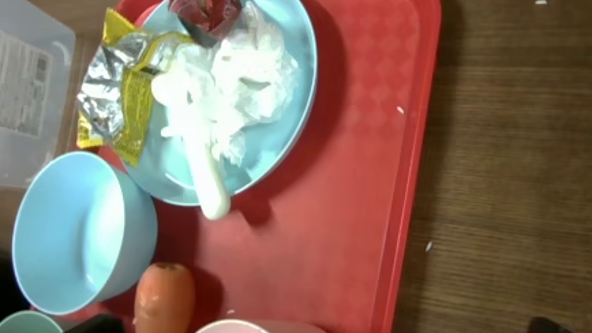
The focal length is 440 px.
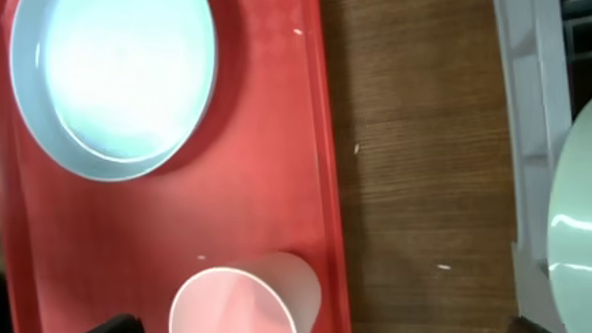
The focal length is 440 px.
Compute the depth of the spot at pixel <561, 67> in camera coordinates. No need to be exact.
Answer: Close to 0.16 m.
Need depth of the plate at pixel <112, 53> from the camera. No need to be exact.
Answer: That's 0.35 m.
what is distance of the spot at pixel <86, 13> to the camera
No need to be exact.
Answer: Around 0.36 m.
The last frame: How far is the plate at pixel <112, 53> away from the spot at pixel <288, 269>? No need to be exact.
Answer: About 0.22 m.
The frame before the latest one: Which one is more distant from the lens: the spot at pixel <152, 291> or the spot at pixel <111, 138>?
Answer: the spot at pixel <111, 138>
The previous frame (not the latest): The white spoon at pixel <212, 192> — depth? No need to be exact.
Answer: 0.30 m.
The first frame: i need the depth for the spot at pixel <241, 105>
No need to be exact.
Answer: Roughly 0.31 m from the viewpoint.
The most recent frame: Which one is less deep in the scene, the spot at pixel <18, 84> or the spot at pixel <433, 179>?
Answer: I'd say the spot at pixel <433, 179>.
